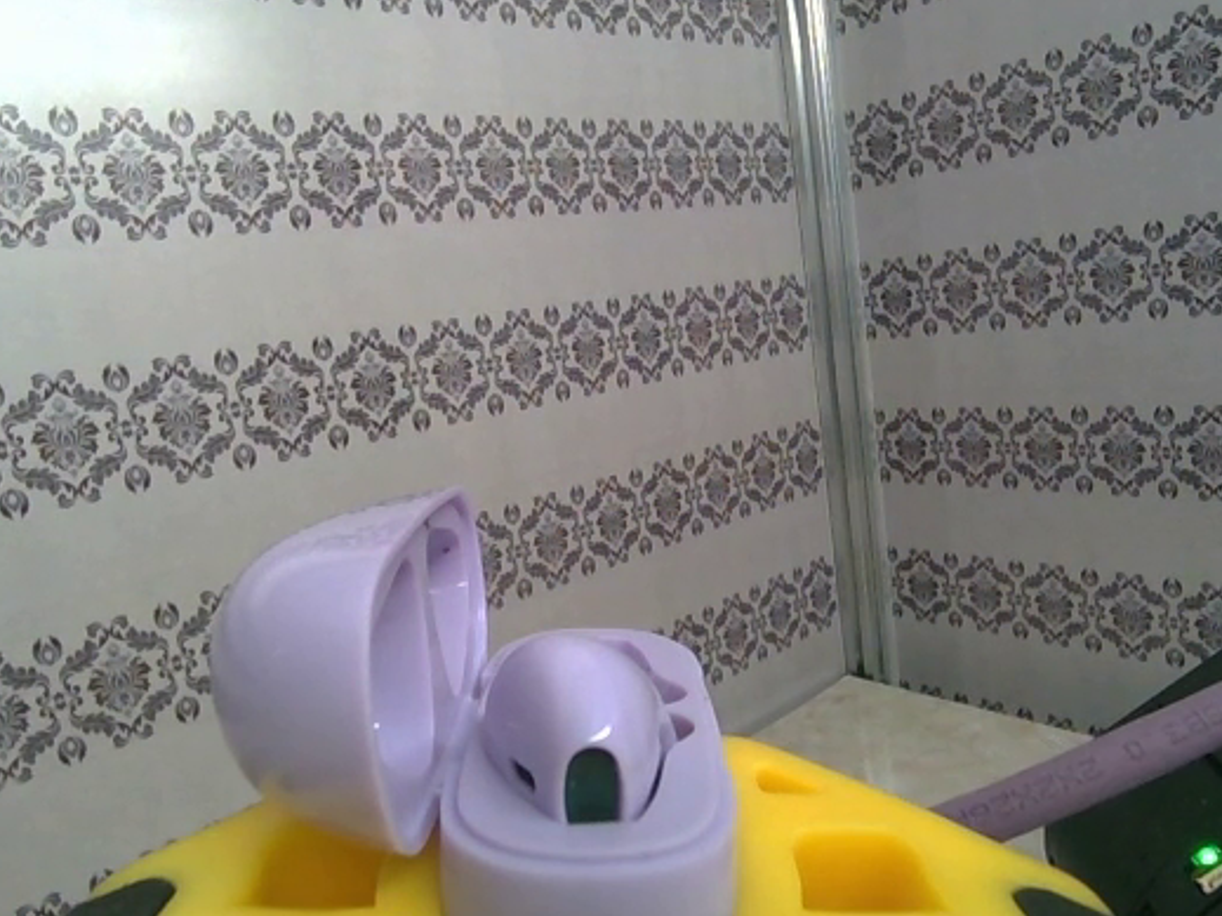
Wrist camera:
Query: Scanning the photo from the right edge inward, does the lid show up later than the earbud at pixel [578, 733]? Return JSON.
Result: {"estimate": "yes"}
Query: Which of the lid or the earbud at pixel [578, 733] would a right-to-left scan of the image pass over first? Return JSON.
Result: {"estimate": "the earbud"}
